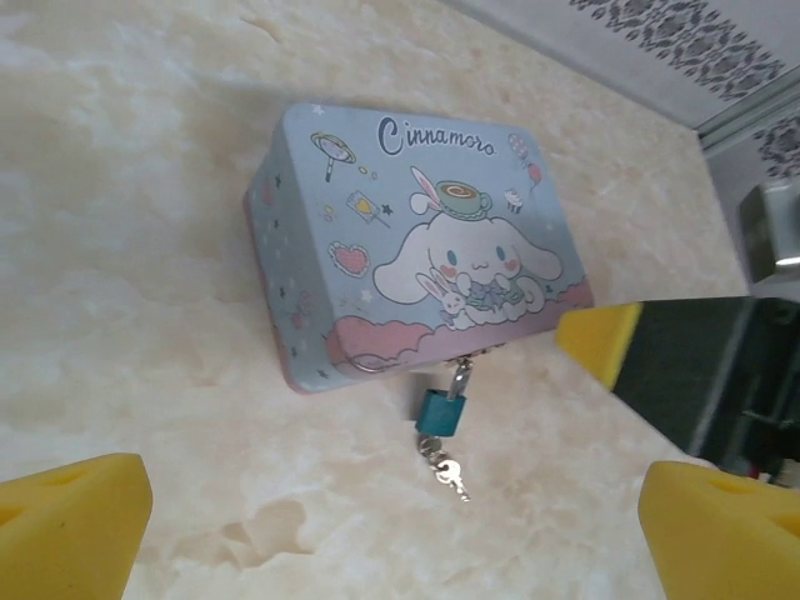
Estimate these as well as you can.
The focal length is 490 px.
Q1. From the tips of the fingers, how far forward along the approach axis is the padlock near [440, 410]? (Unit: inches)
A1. 6.0 inches

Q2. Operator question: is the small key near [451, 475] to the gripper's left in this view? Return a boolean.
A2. false

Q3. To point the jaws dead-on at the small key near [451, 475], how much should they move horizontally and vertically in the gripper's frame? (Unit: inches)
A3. 1.3 inches to the right, 5.8 inches down

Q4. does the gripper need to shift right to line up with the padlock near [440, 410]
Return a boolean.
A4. true

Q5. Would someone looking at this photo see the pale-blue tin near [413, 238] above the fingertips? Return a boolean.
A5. true

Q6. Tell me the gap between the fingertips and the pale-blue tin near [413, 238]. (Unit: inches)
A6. 6.1 inches

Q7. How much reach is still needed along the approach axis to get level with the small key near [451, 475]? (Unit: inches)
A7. 5.8 inches

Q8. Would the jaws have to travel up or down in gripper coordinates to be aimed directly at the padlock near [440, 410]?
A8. down

